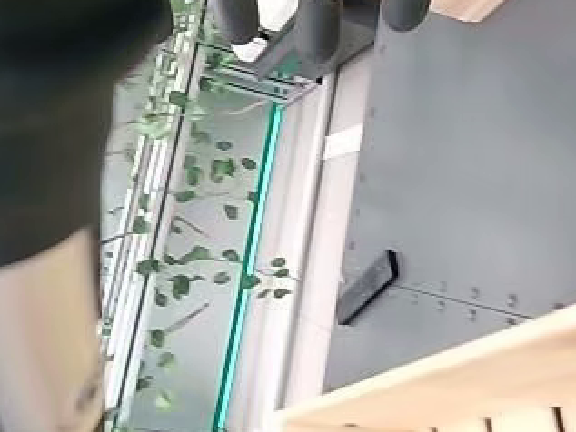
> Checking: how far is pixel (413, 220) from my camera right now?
Roughly 692 millimetres from the viewpoint.
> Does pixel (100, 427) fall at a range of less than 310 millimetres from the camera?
yes
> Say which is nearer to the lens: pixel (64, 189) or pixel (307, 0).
Pixel (64, 189) is in front.
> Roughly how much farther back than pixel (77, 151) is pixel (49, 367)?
My estimate is 31 millimetres.
